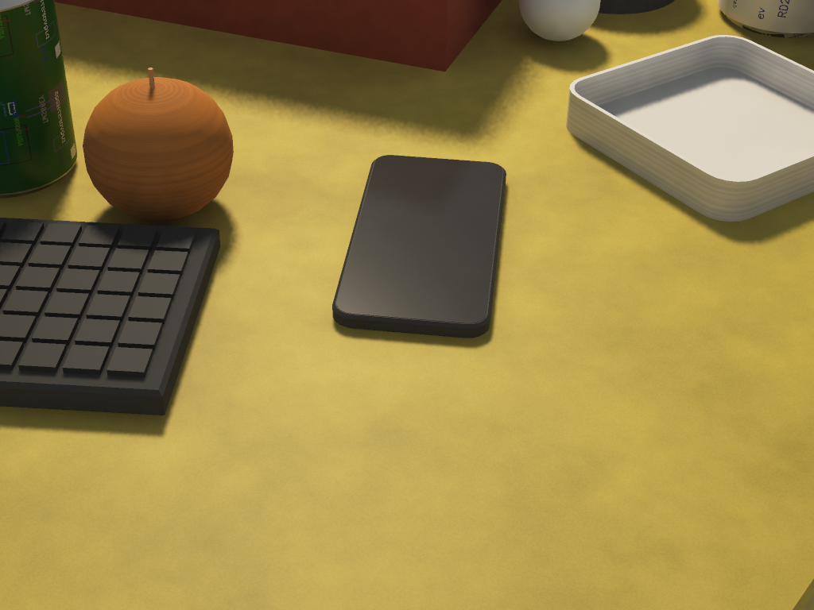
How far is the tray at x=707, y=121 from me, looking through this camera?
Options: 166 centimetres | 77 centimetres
77 centimetres
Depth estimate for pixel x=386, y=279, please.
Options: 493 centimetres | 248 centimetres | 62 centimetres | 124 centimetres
62 centimetres
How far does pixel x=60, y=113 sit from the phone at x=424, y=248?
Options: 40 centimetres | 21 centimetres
21 centimetres
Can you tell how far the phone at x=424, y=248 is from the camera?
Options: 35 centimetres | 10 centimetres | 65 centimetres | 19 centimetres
65 centimetres
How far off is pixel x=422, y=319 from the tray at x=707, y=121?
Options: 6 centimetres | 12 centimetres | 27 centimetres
27 centimetres
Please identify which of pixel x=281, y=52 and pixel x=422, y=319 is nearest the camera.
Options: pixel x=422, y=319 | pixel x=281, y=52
pixel x=422, y=319
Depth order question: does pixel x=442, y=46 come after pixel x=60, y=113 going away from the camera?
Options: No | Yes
Yes
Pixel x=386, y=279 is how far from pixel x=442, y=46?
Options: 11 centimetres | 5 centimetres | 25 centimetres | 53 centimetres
25 centimetres
